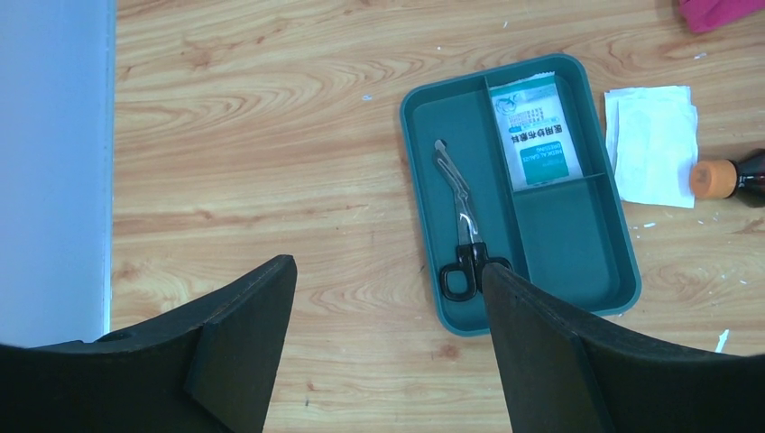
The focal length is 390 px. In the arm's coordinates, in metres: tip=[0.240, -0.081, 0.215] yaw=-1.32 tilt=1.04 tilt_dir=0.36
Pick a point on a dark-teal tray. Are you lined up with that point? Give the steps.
Dark-teal tray: at (559, 234)
Spot straight below the gripper: (429, 278)
Offset right in the picture ~ 0.111 m
Offset up in the picture ~ 0.039 m
Picture right, in the arm's axes = (cos(yaw), sin(yaw)) = (cos(-1.32), sin(-1.32)) = (0.248, -0.969)
Picture up, in the arm's axes = (-sin(yaw), cos(yaw)) = (0.969, 0.248)
Move = offset right * picture right + offset up * picture up = 0.111 * (0.248, -0.969) + 0.039 * (0.969, 0.248) = (0.065, -0.098) m
Goal = tip + move = (0.240, -0.081) + (0.065, -0.098) = (0.305, -0.179) m
Distance to move = sqrt(0.065**2 + (-0.098)**2) = 0.118 m
Lined up (within 0.02 m)? 0.118 >= 0.02, so no
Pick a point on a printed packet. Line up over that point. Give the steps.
Printed packet: at (533, 131)
Spot straight below the gripper: (429, 278)
Offset right in the picture ~ 0.090 m
Offset up in the picture ~ 0.128 m
Picture right, in the arm's axes = (cos(yaw), sin(yaw)) = (cos(-1.32), sin(-1.32)) = (0.248, -0.969)
Picture up, in the arm's axes = (-sin(yaw), cos(yaw)) = (0.969, 0.248)
Move = offset right * picture right + offset up * picture up = 0.090 * (0.248, -0.969) + 0.128 * (0.969, 0.248) = (0.146, -0.055) m
Goal = tip + move = (0.240, -0.081) + (0.146, -0.055) = (0.386, -0.136) m
Distance to move = sqrt(0.146**2 + (-0.055)**2) = 0.156 m
Lined up before moving (within 0.02 m)? 0.156 >= 0.02, so no
